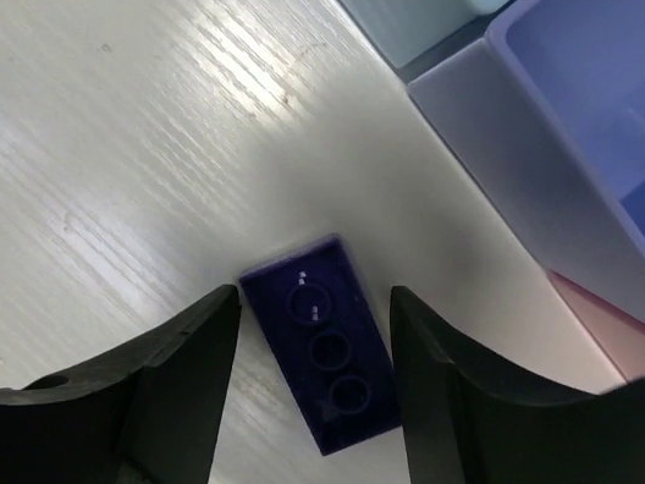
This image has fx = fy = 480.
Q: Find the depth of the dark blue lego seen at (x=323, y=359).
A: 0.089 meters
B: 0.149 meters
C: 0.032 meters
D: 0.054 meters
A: B
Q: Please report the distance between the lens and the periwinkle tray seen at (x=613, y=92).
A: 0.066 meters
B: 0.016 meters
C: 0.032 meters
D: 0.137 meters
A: D
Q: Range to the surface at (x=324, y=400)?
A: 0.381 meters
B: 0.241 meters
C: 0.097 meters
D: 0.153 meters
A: D
